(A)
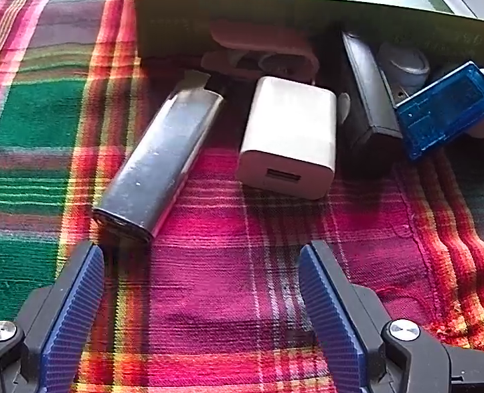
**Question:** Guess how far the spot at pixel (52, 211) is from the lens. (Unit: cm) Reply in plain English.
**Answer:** Somewhere near 13.4 cm.

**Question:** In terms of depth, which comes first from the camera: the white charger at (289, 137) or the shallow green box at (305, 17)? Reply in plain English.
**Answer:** It's the white charger.

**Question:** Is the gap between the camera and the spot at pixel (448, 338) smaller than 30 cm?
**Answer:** Yes.

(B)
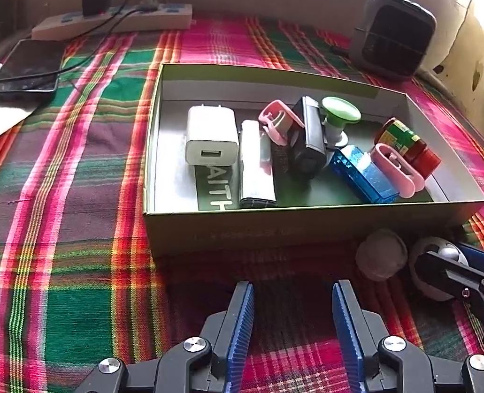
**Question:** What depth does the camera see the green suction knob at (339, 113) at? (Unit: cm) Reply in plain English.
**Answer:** It's roughly 20.3 cm from the lens.

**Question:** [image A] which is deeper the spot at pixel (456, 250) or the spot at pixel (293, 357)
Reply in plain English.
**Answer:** The spot at pixel (456, 250), it's more distant.

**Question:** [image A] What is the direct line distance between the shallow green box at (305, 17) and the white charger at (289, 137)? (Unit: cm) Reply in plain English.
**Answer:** My estimate is 6.5 cm.

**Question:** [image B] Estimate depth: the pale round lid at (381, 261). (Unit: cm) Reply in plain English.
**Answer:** Its depth is about 14.0 cm.

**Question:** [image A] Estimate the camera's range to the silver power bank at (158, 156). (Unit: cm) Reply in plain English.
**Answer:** Its depth is about 14.1 cm.

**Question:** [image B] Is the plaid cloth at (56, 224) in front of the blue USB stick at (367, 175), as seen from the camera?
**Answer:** Yes.

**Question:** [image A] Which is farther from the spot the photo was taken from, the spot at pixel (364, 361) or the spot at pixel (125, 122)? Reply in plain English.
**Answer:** It's the spot at pixel (125, 122).

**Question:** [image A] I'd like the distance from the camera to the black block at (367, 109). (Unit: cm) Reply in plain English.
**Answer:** Maybe 14.3 cm.

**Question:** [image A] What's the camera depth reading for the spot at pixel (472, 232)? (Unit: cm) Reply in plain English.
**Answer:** 15.2 cm or so.

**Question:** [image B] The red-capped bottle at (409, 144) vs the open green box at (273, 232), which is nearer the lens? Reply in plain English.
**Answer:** the open green box

